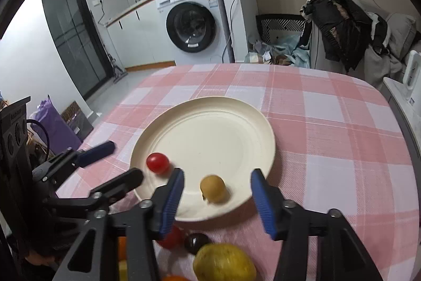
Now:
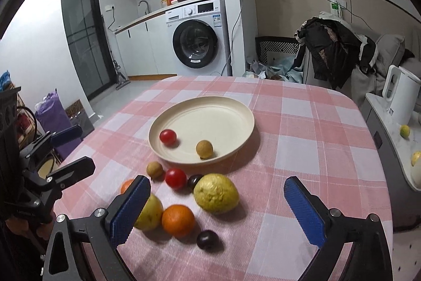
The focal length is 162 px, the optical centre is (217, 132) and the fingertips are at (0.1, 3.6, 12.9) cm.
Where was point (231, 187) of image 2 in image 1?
[246, 268]
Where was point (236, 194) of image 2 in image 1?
[252, 272]
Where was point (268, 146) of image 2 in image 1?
[293, 175]
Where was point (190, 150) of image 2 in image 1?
[191, 187]
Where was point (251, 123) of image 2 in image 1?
[269, 139]
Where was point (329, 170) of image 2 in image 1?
[367, 205]
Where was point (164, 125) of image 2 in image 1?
[152, 143]
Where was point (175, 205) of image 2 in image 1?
[172, 276]
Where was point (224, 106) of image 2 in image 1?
[229, 110]
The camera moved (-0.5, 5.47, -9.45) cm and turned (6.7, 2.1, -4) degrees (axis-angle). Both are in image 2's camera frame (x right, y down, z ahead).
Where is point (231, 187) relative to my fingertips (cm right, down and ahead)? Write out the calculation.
Same point in image 1: (246, 268)
Lens distortion: too large to triangulate
Depth by eye ≈ 17.2 cm
Right of the camera ≈ 1.6 cm
Down from the camera ≈ 6.1 cm
Offset = (right, down, depth) - fingertips = (1.6, 6.1, 17.2) - (0.1, 3.6, 12.9) = (1.5, 2.5, 4.3) cm
Would the fingertips close on that exact spot? no
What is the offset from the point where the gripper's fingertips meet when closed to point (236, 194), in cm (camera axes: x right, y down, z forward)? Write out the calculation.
Same point in image 1: (252, 272)
Lens distortion: too large to triangulate
Depth by eye ≈ 17.2 cm
Right of the camera ≈ 2.2 cm
Down from the camera ≈ 6.9 cm
Offset = (right, down, depth) - fingertips = (2.2, 6.9, 17.2) - (0.1, 3.6, 12.9) = (2.1, 3.3, 4.3) cm
Would the fingertips close on that exact spot? no
